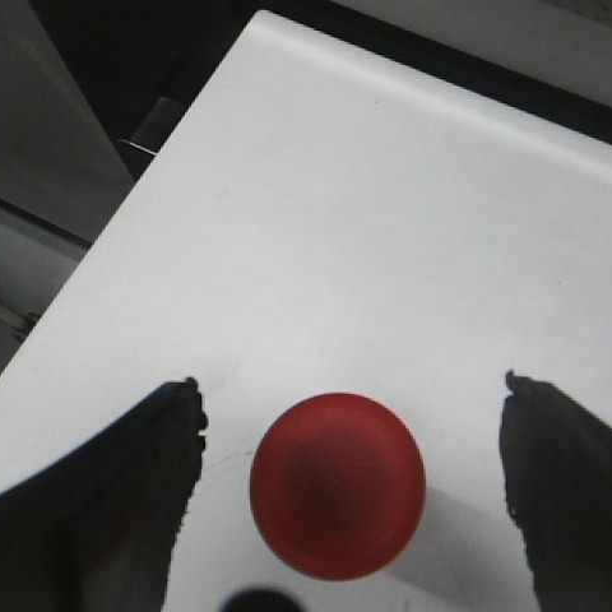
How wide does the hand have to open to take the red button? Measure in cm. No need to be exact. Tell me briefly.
The estimated width of the red button is 4 centimeters.

